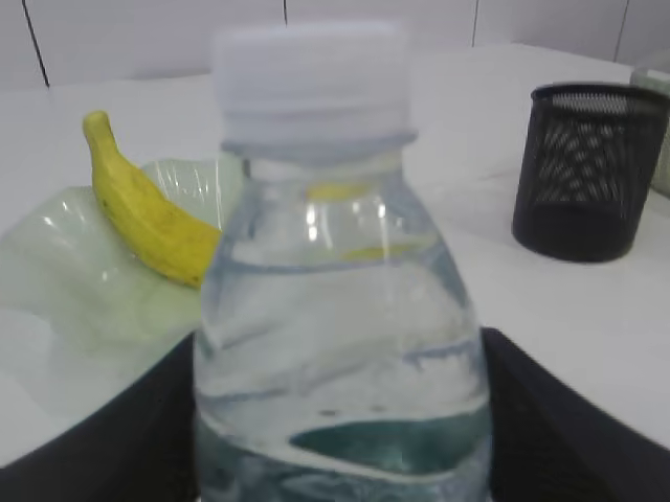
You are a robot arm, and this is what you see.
estimated 3D distance, pixel (605, 342) to pixel (61, 23) = 83.4 cm
estimated 3D distance, pixel (601, 88) to pixel (536, 291) = 16.3 cm
estimated 3D distance, pixel (570, 25) to pixel (129, 284) = 112.7 cm
foreground pick, pixel (570, 25) vs pixel (146, 151) = pixel (146, 151)
farther-by pixel (129, 284) vs pixel (605, 342) = 4.9 cm
pixel (536, 291) z-depth = 29.8 cm
pixel (601, 88) z-depth = 36.0 cm
distance camera to pixel (61, 23) = 77.5 cm
